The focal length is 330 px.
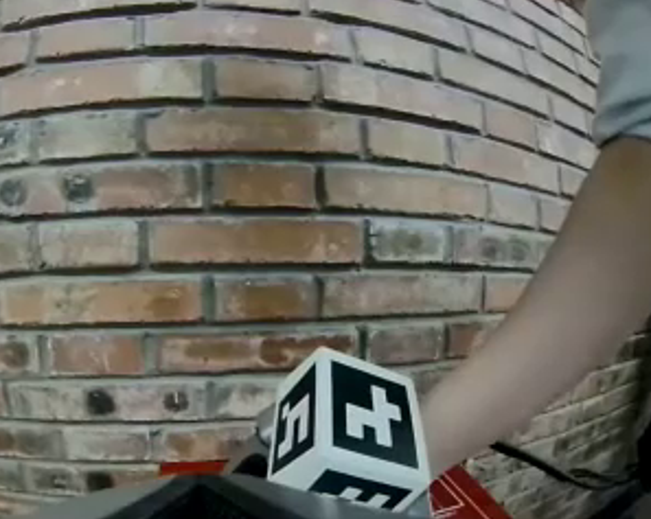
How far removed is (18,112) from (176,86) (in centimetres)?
17.6

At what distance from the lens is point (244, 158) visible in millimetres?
341

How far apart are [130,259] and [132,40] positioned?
244 millimetres

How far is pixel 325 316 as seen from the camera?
1.245 ft

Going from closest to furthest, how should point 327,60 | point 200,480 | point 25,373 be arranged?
point 200,480, point 25,373, point 327,60

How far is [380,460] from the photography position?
14.3 centimetres

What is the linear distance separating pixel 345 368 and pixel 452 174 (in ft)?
1.146

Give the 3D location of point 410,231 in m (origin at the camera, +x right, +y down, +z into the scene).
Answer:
(0.101, -0.034, 0.421)

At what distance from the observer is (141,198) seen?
298mm

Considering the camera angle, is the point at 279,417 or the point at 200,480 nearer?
the point at 200,480

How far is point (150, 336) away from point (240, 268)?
121 mm

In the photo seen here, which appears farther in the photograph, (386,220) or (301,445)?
(386,220)

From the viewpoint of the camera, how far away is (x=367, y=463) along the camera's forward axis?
13.9 centimetres

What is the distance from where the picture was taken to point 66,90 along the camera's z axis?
26.5 centimetres

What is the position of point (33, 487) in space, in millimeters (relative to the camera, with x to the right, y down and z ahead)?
(-340, 287, 237)

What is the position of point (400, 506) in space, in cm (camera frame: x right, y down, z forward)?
(4.7, 12.0, 14.9)

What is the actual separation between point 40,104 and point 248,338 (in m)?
0.346

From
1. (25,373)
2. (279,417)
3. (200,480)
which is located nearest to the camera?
(200,480)

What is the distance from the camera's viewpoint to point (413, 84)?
42.4 cm

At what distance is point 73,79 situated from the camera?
267 millimetres

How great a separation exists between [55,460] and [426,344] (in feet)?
1.609

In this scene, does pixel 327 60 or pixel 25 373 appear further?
pixel 327 60

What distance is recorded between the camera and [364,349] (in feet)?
1.318
